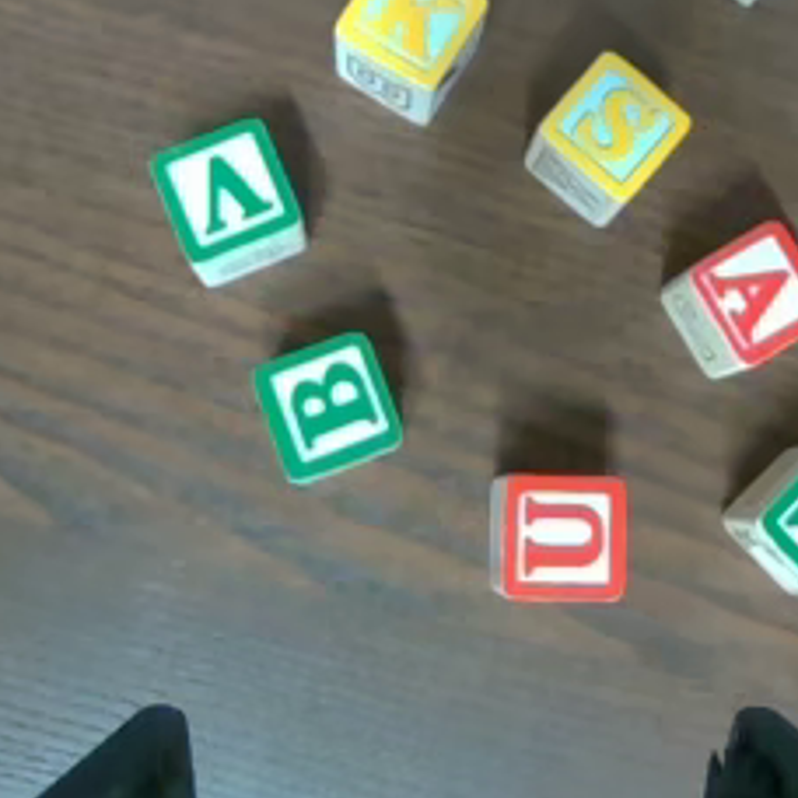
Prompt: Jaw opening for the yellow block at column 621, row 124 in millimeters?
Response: Around 30 mm.

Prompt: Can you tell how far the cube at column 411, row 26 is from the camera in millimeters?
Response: Around 291 mm.

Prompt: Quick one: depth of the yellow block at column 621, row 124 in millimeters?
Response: Around 293 mm.

